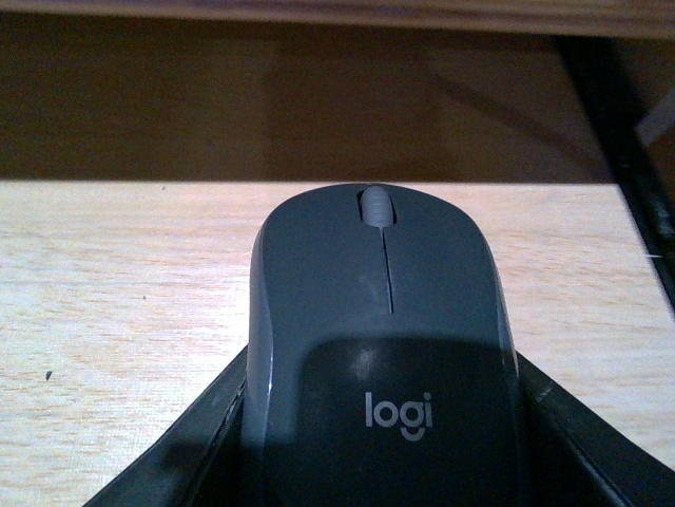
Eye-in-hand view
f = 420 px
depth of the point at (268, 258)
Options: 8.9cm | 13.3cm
8.9cm
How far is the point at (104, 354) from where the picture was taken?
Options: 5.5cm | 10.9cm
10.9cm
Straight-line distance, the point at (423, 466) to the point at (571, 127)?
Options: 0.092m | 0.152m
0.152m
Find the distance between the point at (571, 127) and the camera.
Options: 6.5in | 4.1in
6.5in
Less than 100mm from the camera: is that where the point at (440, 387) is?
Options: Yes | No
Yes
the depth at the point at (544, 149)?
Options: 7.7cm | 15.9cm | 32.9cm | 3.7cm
15.9cm
